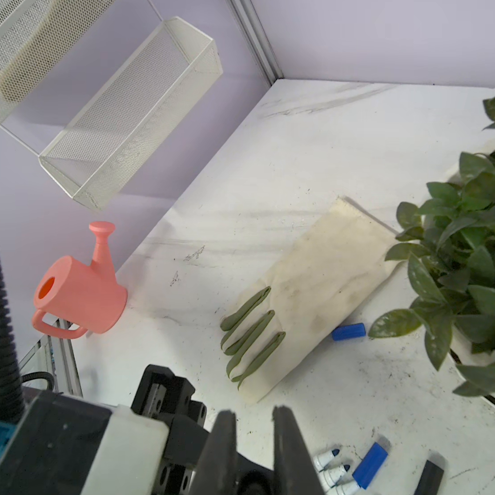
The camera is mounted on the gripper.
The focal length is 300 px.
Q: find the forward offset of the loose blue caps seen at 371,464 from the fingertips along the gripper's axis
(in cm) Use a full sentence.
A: In the gripper's forward direction, the gap from the tips to the loose blue caps seen at 371,464 measures 8.8 centimetres.
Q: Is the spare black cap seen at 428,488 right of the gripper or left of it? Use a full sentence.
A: To line up with the spare black cap seen at 428,488, the gripper must shift right.
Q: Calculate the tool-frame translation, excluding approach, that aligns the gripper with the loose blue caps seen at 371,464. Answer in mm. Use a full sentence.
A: To center the loose blue caps seen at 371,464 on the tool axis, the gripper moves 104 millimetres to the right and 176 millimetres down.
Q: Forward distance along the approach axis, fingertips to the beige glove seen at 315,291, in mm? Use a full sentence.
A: In the pointing direction, the distance still to close between the jaws and the beige glove seen at 315,291 is 237 millimetres.
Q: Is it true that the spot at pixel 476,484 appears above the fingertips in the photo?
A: No.
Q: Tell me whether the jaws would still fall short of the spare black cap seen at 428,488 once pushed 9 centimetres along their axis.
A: no
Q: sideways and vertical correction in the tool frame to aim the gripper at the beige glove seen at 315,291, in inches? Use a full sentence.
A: To center the beige glove seen at 315,291 on the tool axis, the gripper moves 3.2 inches to the right and 4.3 inches down.
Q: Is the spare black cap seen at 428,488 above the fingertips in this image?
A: No.
